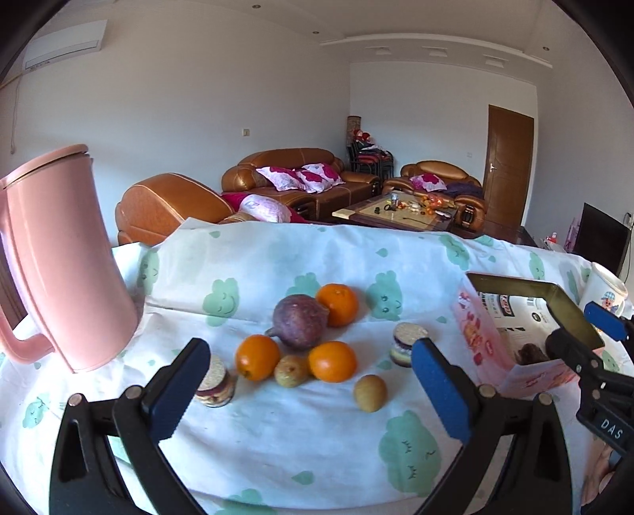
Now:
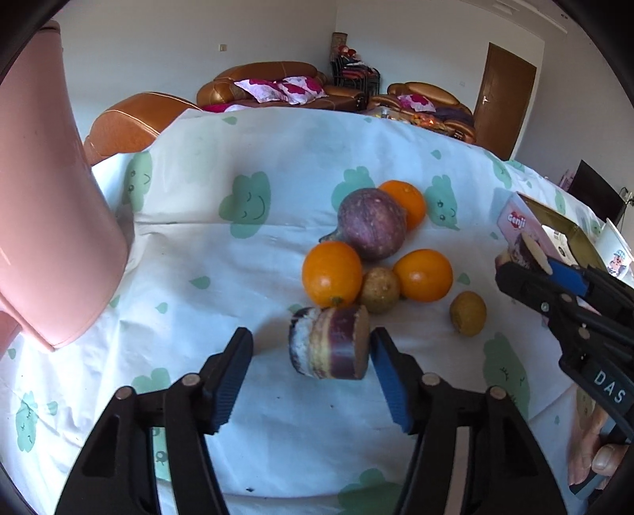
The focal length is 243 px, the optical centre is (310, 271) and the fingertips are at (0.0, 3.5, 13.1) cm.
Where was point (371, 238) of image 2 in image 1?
[289, 333]
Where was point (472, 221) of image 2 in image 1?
[420, 308]
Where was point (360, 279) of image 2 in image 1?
[274, 362]
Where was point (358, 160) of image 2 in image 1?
[309, 267]
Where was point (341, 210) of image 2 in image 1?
[274, 311]
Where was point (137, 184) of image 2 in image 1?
[148, 274]
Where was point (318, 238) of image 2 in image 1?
[265, 331]
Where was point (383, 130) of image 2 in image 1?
[334, 237]
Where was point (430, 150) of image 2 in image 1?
[376, 249]
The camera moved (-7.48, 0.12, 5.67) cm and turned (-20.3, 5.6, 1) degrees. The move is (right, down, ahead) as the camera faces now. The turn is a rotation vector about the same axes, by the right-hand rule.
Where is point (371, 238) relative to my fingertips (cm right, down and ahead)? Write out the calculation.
In image 1: (289, 333)
Lens distortion: small
Corrected for the turn = (289, 333) rotated by (20.3, -5.6, -1) degrees = (266, 246)
Shift in x = 266 - 371 = -105 px
Pixels from centre = 266 - 310 = -44 px
Depth = (focal length · move right - pixels from centre · move ahead) / shift = (243 · (-7.48) - (-44) · 5.67) / (-105) = (-1817.64 - (-249.48)) / (-105) = -1568.16 / (-105) = 14.9 cm
Right of the camera = (x - centre x) · depth / focal length = (371 - 310) · 14.9 / 243 = 3.7 cm
Down from the camera = (y - centre y) · depth / focal length = (238 - 271) · 14.9 / 243 = -2.0 cm
Offset = (right, down, depth) - fingertips = (3.7, -2.0, 14.9) - (0.0, 3.5, 13.1) = (3.7, -5.5, 1.8) cm
Between the fingers? no
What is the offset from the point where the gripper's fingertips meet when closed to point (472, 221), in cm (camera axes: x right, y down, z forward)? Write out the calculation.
In image 1: (420, 308)
Lens distortion: too large to triangulate
Depth by eye ≈ 22.0 cm
Right of the camera ≈ 18.0 cm
Down from the camera ≈ -5.5 cm
Offset = (right, down, depth) - fingertips = (18.0, -5.5, 22.0) - (0.0, 3.5, 13.1) = (18.0, -9.0, 8.9) cm
Between the fingers? no
